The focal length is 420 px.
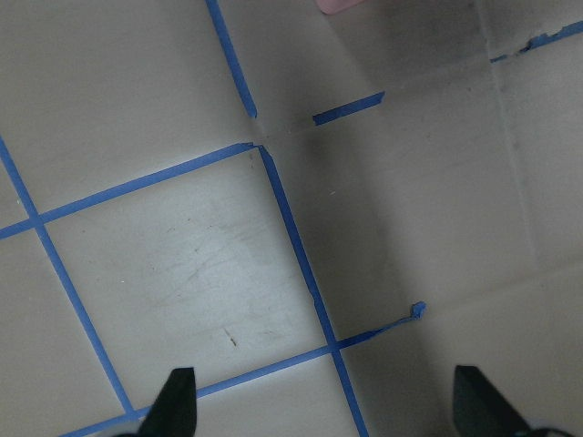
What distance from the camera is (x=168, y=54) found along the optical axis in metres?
0.398

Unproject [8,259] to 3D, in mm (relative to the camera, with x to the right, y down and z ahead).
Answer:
(-292, 40, 431)

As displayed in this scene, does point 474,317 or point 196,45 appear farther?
point 474,317

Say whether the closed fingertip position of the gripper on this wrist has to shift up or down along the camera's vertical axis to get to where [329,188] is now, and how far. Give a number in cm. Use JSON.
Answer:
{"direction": "up", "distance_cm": 9.1}

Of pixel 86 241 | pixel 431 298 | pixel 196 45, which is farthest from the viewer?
pixel 431 298

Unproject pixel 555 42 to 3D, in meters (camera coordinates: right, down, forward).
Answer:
(0.256, -0.174, 0.411)

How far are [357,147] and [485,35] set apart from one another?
161 millimetres

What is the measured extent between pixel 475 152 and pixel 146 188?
0.336 meters

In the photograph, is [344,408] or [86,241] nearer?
[86,241]

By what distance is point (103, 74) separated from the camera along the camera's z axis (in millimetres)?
399

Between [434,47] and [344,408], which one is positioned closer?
[434,47]

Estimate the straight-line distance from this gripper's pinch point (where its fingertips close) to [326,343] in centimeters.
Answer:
31.8

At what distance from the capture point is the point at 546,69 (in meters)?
0.417

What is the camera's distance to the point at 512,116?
0.425 metres

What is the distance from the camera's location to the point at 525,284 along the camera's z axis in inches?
18.27

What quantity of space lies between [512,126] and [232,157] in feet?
0.931

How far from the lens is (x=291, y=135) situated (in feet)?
1.373

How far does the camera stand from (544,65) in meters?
0.416

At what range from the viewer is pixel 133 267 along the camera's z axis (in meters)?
0.439

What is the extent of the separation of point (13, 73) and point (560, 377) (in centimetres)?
66.6

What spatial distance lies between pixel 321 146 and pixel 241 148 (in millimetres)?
79

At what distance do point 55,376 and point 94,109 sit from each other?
29.1cm

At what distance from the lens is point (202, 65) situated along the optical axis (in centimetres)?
40.1

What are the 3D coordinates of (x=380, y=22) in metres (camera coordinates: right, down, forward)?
(0.082, -0.188, 0.400)

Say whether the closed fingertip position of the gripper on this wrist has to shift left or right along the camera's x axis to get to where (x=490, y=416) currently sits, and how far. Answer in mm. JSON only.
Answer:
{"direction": "right", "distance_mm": 42}

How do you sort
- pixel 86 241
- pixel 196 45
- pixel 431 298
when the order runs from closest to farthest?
pixel 196 45
pixel 86 241
pixel 431 298

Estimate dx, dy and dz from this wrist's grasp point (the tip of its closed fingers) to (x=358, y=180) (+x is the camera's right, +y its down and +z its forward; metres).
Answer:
(0.053, -0.098, 0.271)
